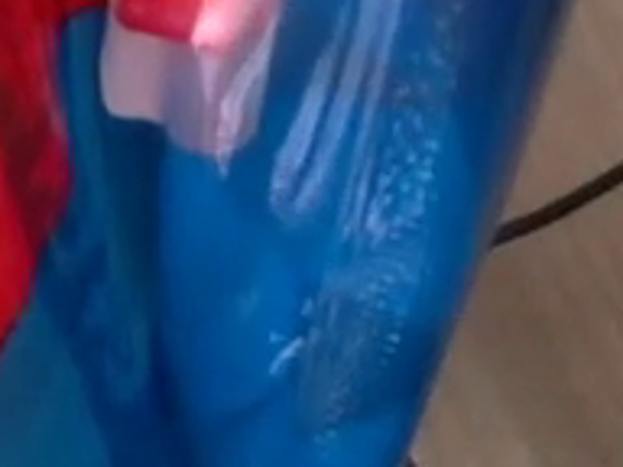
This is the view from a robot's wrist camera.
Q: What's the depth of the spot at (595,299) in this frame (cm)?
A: ~30.6 centimetres.
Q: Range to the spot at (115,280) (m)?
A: ~0.059 metres.
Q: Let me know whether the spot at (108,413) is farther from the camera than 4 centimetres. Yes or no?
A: Yes.
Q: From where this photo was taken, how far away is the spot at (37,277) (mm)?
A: ~54 millimetres.
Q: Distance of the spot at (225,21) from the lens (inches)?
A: ~2.1 inches.
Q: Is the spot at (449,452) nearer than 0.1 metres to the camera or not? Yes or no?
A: No.
